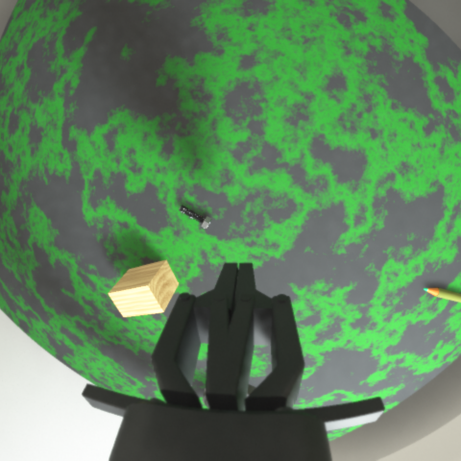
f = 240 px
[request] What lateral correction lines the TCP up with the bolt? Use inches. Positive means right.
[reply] -1.5
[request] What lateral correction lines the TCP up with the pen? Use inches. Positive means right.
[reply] 9.1
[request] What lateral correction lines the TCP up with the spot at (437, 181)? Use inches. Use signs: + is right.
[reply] 6.7
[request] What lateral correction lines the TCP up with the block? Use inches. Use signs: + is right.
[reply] -3.1
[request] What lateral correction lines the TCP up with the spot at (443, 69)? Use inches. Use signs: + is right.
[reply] 6.7
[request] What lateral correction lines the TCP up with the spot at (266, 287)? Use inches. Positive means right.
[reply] 0.7
